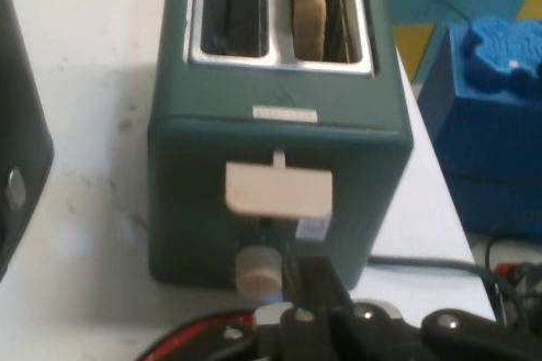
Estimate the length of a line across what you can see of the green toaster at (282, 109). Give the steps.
Actual span ≈ 12.1 cm
Opposite edges: (153, 109), (406, 109)
Span in the image = 406 - 153 = 253 px
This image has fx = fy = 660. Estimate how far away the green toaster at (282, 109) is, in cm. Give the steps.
Distance from the camera = focal length · actual span / span in the image = 660 · 12.1 / 253 = 31.6 cm
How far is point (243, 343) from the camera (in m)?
0.132
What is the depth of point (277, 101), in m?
0.316
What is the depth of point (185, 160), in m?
0.323
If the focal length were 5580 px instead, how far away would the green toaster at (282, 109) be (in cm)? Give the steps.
Distance from the camera = focal length · actual span / span in the image = 5580 · 12.1 / 253 = 266.9 cm
